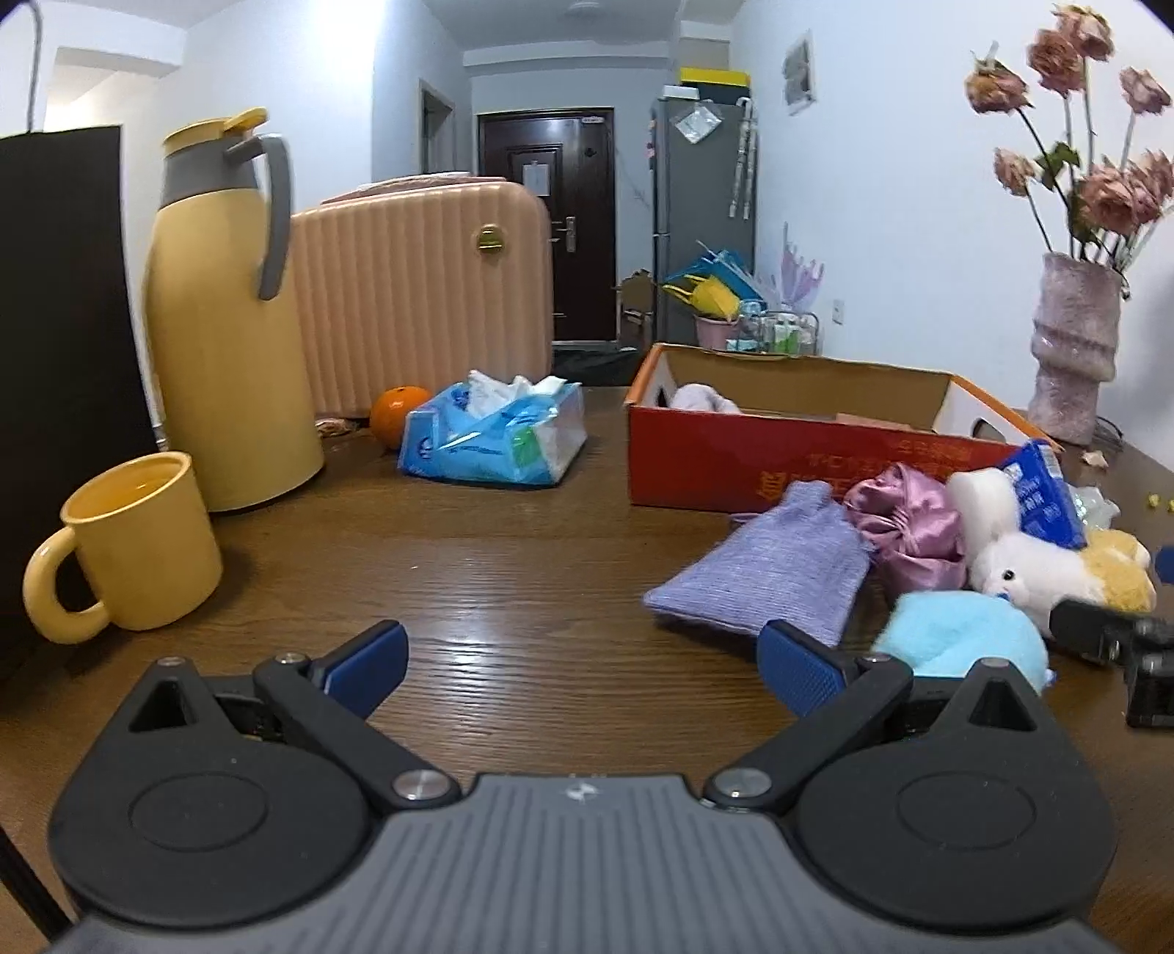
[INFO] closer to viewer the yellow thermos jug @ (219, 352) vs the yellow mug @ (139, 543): the yellow mug
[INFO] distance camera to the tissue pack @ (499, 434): 40.3 centimeters
